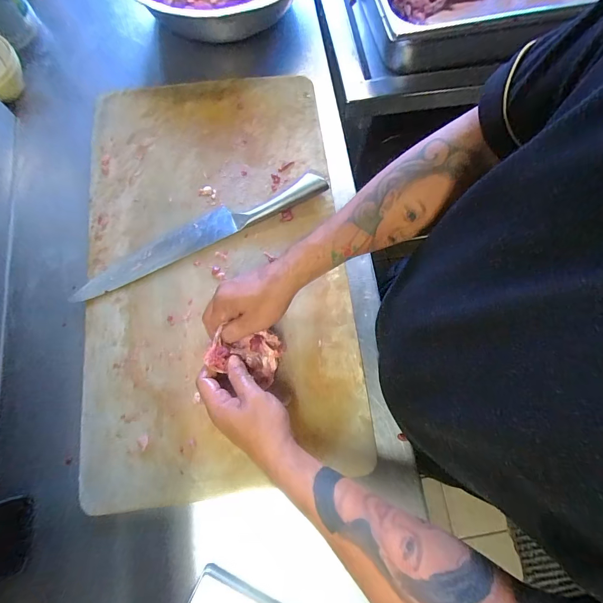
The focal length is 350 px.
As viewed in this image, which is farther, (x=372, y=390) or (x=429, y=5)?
(x=429, y=5)

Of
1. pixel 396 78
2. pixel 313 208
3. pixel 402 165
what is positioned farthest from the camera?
pixel 396 78

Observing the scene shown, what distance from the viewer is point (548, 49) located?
9.79 inches

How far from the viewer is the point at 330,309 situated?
472 mm

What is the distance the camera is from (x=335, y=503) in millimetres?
313

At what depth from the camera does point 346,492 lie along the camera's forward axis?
32.0 cm

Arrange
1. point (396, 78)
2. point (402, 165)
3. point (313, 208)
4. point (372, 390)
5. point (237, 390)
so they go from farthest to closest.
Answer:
point (396, 78) → point (313, 208) → point (372, 390) → point (237, 390) → point (402, 165)

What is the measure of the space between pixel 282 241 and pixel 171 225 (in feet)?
0.515

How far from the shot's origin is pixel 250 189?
514 millimetres

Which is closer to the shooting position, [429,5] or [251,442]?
[251,442]

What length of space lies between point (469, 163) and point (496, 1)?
0.607 meters

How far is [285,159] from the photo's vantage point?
0.527m

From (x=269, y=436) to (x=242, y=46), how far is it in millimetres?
622

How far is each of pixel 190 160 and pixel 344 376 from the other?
38.0 centimetres

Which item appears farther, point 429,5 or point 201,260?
point 429,5

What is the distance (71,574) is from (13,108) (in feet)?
2.285

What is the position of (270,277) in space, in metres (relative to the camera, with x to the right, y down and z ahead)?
(-0.034, -0.026, 0.383)

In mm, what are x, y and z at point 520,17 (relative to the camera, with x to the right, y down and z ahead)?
(328, -425, 530)

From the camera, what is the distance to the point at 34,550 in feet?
1.457

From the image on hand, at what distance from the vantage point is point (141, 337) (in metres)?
0.458

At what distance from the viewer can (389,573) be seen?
0.274 meters

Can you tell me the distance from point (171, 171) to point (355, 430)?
440mm

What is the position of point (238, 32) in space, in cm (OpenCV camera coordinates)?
(-10.0, -43.1, 56.7)
